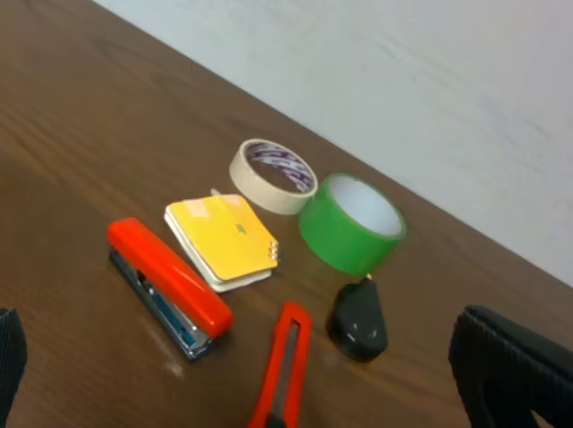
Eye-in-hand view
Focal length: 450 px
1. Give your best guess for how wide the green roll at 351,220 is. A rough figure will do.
~8 centimeters
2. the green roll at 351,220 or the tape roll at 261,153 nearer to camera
the green roll
